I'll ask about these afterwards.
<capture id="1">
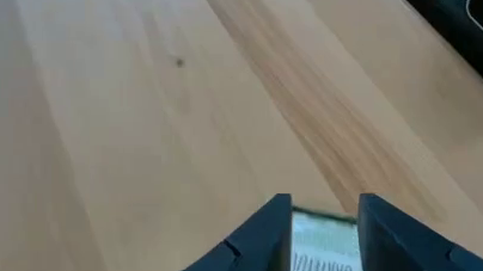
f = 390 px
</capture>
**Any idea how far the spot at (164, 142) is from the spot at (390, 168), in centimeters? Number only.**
9.8

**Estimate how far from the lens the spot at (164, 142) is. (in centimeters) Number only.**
17.5

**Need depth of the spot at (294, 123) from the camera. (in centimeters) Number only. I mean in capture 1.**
17.2

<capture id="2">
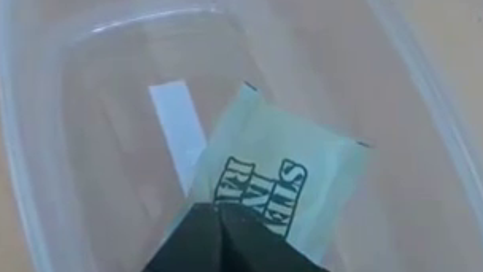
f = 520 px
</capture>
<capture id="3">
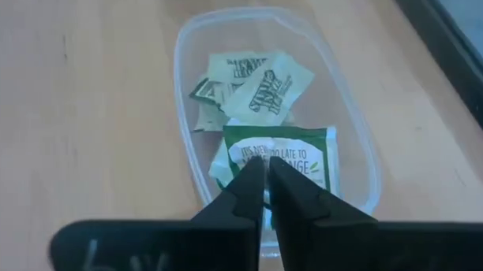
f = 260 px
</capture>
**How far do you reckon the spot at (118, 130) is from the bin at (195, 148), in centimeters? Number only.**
5.5

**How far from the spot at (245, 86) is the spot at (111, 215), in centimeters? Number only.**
11.3

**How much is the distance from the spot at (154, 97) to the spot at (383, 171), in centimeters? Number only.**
17.8

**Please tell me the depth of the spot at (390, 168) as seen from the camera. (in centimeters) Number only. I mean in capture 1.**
15.7

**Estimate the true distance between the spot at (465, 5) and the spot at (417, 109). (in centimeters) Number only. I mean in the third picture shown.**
14.0

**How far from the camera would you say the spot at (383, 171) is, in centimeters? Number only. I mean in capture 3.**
18.9

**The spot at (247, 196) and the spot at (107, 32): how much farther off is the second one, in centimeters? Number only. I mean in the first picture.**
5.2

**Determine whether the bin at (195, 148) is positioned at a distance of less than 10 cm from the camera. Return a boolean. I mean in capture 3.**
False

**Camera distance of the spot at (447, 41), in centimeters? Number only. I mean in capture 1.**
18.7

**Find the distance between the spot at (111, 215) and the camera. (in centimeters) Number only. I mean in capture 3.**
15.4

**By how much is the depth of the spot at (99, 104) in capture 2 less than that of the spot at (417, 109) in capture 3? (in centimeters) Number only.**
6.6

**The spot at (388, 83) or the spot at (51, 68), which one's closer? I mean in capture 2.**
spot at (51, 68)

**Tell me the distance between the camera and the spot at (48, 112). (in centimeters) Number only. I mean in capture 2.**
14.8

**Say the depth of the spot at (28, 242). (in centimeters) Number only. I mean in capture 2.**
13.5

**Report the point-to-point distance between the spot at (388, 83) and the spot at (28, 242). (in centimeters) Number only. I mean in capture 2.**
12.7

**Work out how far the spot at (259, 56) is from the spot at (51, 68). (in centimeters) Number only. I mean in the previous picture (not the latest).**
6.6

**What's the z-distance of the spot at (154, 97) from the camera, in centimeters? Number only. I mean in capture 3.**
18.9

